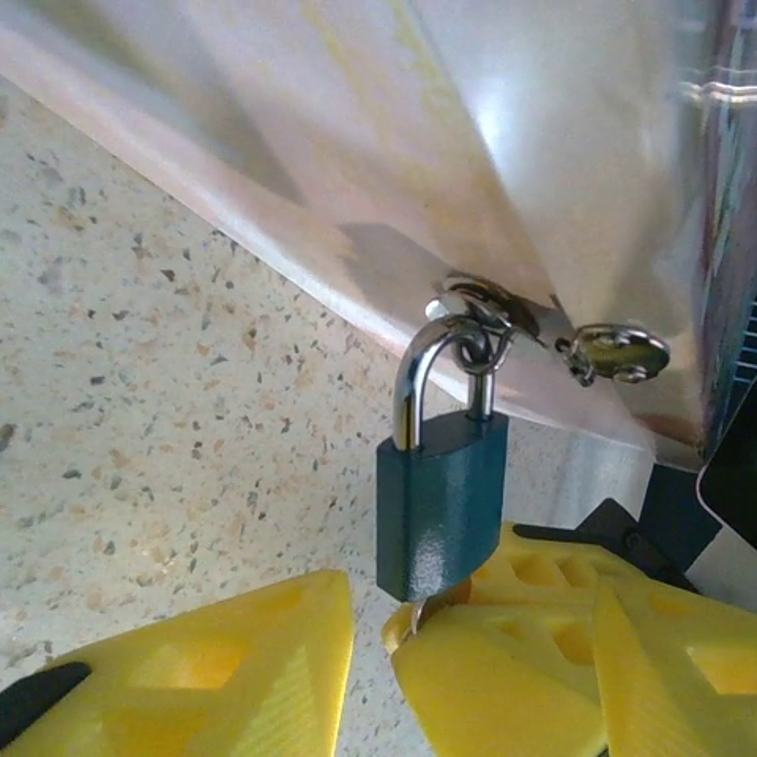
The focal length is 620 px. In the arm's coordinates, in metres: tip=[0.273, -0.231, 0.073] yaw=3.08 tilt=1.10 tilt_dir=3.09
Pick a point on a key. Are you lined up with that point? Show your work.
Key: pixel (420, 612)
Going straight down, the gripper lands at: (183, 487)
Gap right in the picture ≈ 0.003 m
Gap up in the picture ≈ -0.010 m
Picture right, in the arm's axes = (cos(yaw), sin(yaw)) = (cos(3.08), sin(3.08)) = (-0.998, 0.062)
Picture up, in the arm's axes = (-sin(yaw), cos(yaw)) = (-0.062, -0.998)
Move = gap right × picture right + gap up × picture up = 0.003 × (-0.998, 0.062) + (-0.010) × (-0.062, -0.998) = (-0.002, 0.010) m
New position = tip + move = (0.273, -0.231) + (-0.002, 0.010) = (0.271, -0.221) m
Distance to move = √((-0.002)² + 0.010²) = 0.010 m
Lined up (within 0.02 m)? 0.010 < 0.02, so yes
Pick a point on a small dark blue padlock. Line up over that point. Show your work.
Small dark blue padlock: pixel (440, 505)
Going straight down, the gripper lands at: (183, 487)
Gap right in the picture ≈ 0.003 m
Gap up in the picture ≈ 0.013 m (measured in the arm's xy plane; from this camera angle, the point appears below the landing spot)
Picture right, in the arm's axes = (cos(yaw), sin(yaw)) = (cos(3.08), sin(3.08)) = (-0.998, 0.062)
Picture up, in the arm's axes = (-sin(yaw), cos(yaw)) = (-0.062, -0.998)
Move = gap right × picture right + gap up × picture up = 0.003 × (-0.998, 0.062) + 0.013 × (-0.062, -0.998) = (-0.004, -0.013) m
New position = tip + move = (0.273, -0.231) + (-0.004, -0.013) = (0.269, -0.244) m
Distance to move = √((-0.004)² + (-0.013)²) = 0.014 m
Lined up to begin with (within 0.02 m)? 0.014 < 0.02, so yes
